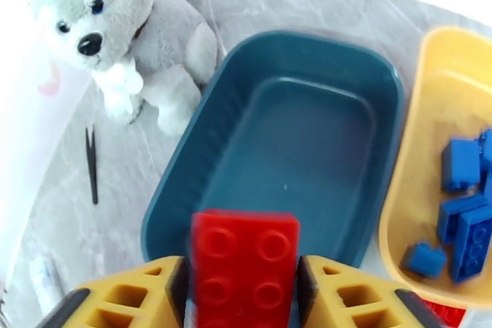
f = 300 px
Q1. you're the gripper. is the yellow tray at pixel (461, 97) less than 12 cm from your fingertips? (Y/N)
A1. N

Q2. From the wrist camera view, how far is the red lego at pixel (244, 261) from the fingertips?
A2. approx. 1.2 cm

